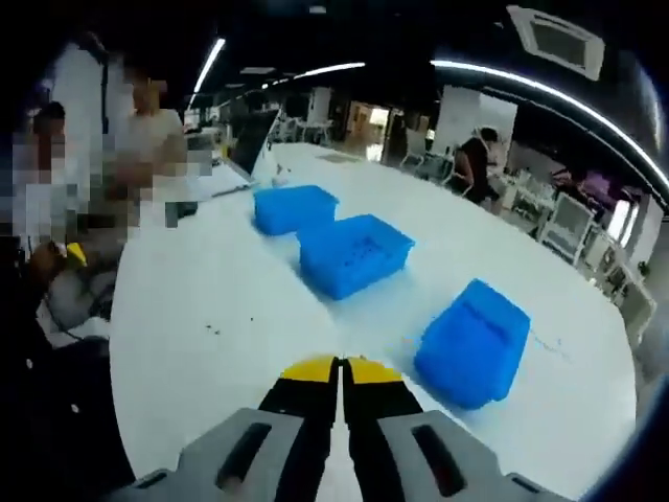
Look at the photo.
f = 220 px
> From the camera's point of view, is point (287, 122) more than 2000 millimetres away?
Yep.
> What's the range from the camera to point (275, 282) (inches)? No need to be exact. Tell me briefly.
Seen from the camera, point (275, 282) lies at a depth of 13 inches.
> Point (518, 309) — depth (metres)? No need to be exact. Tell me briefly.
The distance from the camera to point (518, 309) is 0.24 metres.
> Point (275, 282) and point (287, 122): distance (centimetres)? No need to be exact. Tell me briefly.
The vector from point (275, 282) to point (287, 122) has a length of 537 centimetres.
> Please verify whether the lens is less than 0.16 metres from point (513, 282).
Nope.
